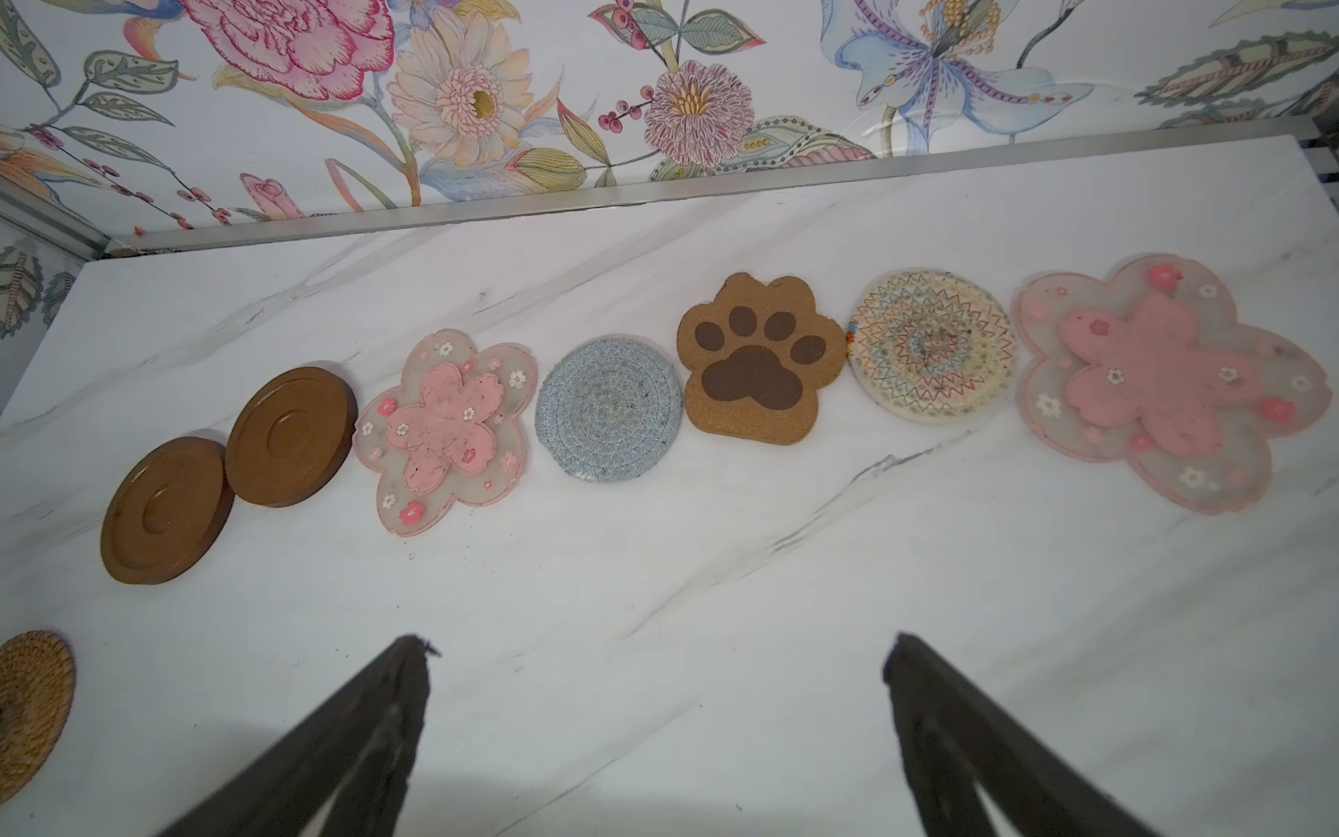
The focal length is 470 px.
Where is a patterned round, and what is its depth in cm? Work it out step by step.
Pixel: (611, 396)
Opposite edges: (536, 409), (681, 409)
Size in the image = 681 - 536 = 145 px
True size: about 10.8 cm
Distance = focal length * true size / size in the image = 470 * 10.8 / 145 = 35.0 cm
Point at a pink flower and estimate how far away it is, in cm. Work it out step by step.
Pixel: (304, 44)
Opposite edges: (216, 50), (392, 50)
Size in the image = 392 - 216 = 176 px
True size: about 14.1 cm
Distance = focal length * true size / size in the image = 470 * 14.1 / 176 = 37.7 cm
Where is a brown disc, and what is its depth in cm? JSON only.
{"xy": [290, 440], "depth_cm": 37.7}
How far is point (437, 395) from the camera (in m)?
0.373
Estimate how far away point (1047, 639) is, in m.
0.249
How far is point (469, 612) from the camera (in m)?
0.310
